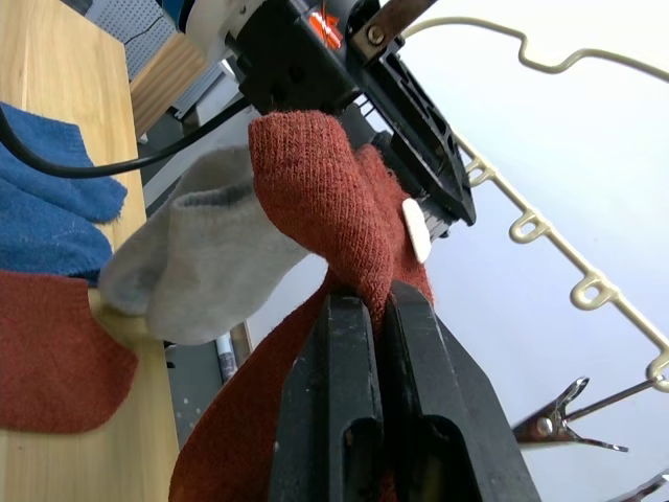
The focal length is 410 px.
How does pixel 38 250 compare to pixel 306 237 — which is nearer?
pixel 306 237

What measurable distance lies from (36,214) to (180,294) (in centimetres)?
16.0

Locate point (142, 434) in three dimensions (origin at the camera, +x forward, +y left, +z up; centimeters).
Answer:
(29.8, 14.2, -13.8)

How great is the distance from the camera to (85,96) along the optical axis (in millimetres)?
429

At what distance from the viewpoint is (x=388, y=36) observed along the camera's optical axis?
0.135m

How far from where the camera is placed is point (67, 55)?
1.449 ft

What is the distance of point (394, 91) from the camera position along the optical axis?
0.469 ft

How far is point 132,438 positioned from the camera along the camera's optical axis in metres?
0.290

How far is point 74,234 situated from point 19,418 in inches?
5.54

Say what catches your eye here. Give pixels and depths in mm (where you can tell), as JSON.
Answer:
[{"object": "rust-red ankle sock", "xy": [340, 199], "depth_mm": 90}, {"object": "light grey sock", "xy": [199, 261]}]

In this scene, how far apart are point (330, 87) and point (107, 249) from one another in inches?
11.31

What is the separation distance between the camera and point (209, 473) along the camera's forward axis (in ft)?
0.314

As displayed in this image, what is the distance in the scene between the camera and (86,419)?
26.9 cm

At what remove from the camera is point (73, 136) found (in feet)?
1.213

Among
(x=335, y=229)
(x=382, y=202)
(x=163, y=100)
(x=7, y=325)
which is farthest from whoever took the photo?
(x=163, y=100)

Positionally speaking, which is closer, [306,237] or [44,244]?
[306,237]

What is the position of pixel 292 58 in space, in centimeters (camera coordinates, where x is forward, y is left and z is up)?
(13.5, 1.4, 6.3)

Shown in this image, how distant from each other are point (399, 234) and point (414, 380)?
0.068 m
